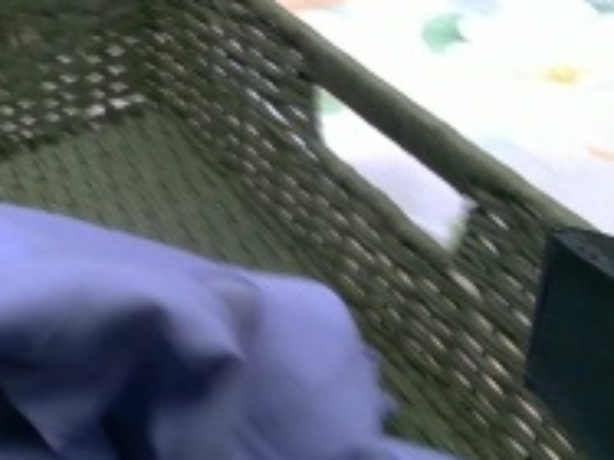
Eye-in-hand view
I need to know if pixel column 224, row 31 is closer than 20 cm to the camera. no
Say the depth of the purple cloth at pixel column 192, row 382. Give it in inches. 5.8 in
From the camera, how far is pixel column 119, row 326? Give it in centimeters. 14.0 cm
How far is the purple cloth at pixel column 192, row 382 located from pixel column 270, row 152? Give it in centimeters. 19.5 cm
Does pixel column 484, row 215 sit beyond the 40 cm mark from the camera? no
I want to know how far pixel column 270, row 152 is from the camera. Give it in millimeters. 331 mm
